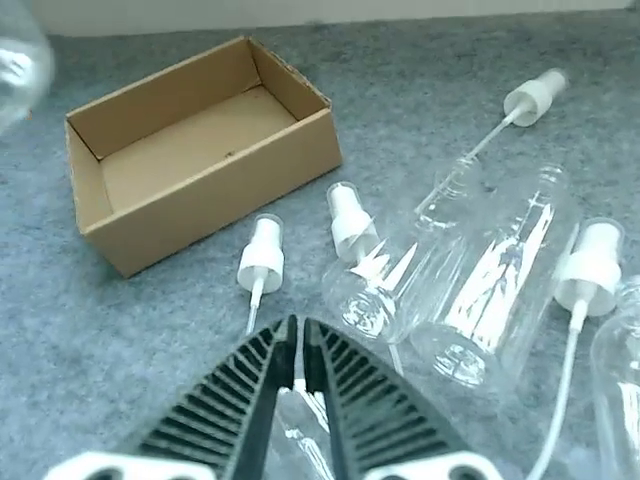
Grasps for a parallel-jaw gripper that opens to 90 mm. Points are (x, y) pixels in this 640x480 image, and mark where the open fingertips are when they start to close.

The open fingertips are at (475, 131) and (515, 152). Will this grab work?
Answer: Yes

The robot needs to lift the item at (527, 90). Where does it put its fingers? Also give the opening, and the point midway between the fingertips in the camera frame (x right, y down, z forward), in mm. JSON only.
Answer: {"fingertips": [[491, 105], [547, 132]], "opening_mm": 44, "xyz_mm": [114, -75, 275]}

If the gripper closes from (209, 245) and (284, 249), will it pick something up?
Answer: No

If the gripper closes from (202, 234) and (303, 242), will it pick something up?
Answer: No

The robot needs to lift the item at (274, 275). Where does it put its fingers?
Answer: [[228, 271], [306, 268]]

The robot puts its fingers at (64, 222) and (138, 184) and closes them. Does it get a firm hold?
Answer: Yes

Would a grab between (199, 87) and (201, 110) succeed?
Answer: Yes

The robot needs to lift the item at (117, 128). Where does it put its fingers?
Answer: [[253, 111], [319, 82]]

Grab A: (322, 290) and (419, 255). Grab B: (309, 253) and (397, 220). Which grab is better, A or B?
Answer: B

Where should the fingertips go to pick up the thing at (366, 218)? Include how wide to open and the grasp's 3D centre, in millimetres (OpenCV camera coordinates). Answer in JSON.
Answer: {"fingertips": [[312, 243], [383, 211]], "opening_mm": 43, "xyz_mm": [9, -7, 247]}

